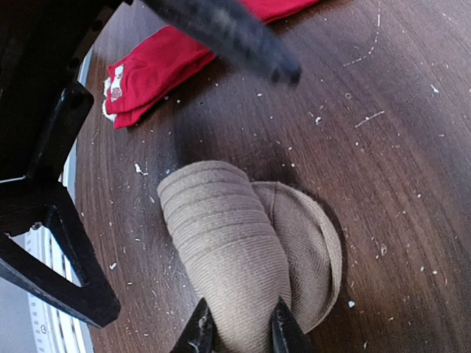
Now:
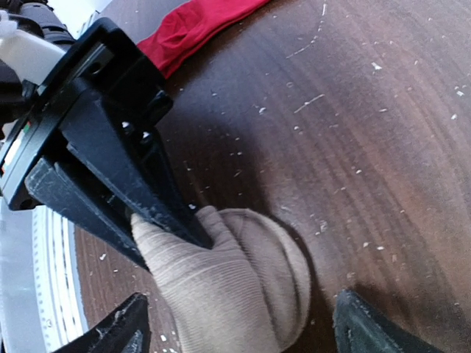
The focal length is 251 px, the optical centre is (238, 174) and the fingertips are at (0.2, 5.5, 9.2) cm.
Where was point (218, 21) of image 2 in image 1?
[263, 15]
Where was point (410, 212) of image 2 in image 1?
[463, 238]
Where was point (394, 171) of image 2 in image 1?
[451, 198]
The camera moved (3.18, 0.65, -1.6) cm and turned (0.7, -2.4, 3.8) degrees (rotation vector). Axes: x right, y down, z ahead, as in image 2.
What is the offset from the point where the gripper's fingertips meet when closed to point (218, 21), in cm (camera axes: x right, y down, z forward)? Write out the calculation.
Match in image 1: (263, 15)
Lens distortion: too large to triangulate
Estimated depth ≈ 16.2 cm
Right of the camera ≈ -1.5 cm
Down from the camera ≈ -11.4 cm
Offset = (right, down, depth) - fingertips = (-1.5, -11.4, 16.2) - (0.2, 5.5, 9.2) = (-1.7, -16.9, 7.0) cm
Between the fingers? no
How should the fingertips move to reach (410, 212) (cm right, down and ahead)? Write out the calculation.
Match in image 1: (463, 238)
Lens distortion: too large to triangulate
Estimated depth ≈ 9.0 cm
Right of the camera ≈ 7.4 cm
Down from the camera ≈ 1.6 cm
Offset = (right, down, depth) - fingertips = (7.4, 1.6, 9.0) - (0.2, 5.5, 9.2) = (7.2, -3.9, -0.2) cm
Between the fingers? no
